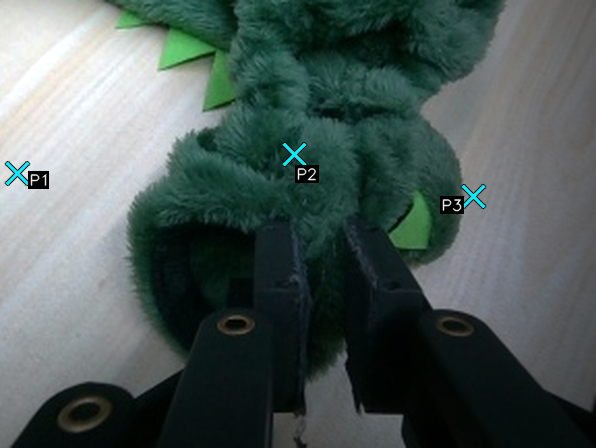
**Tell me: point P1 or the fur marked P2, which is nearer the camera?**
the fur marked P2

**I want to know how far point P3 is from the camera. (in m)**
0.141 metres

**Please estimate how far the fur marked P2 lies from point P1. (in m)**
0.082 metres

